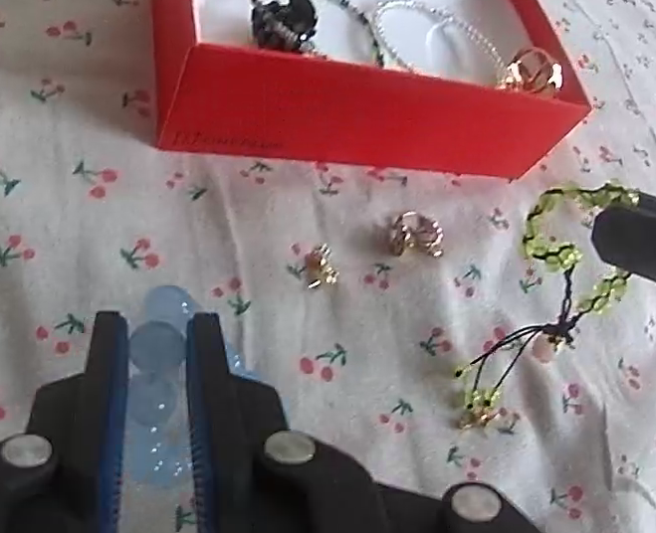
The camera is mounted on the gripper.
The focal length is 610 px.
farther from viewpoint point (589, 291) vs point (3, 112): Point (589, 291).
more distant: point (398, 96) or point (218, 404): Point (398, 96).
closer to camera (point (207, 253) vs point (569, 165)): Point (207, 253).
